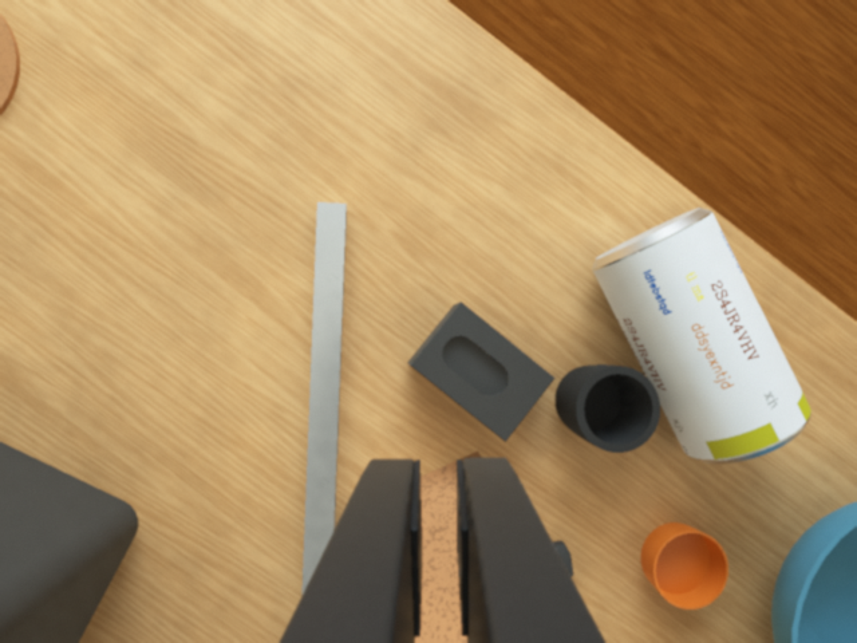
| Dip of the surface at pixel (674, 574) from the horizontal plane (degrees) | 0 |
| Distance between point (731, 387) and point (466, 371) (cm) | 13.0 |
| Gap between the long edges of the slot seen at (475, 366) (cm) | 1.9 |
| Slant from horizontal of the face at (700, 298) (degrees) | 9 |
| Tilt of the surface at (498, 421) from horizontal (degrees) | 0 |
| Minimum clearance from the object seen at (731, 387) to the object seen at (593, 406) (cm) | 0.5 |
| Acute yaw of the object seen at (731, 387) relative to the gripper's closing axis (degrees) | 64 |
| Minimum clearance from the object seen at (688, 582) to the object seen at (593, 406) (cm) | 6.2 |
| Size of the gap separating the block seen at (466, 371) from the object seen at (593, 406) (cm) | 1.1 |
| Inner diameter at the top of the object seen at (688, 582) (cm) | 4.1 |
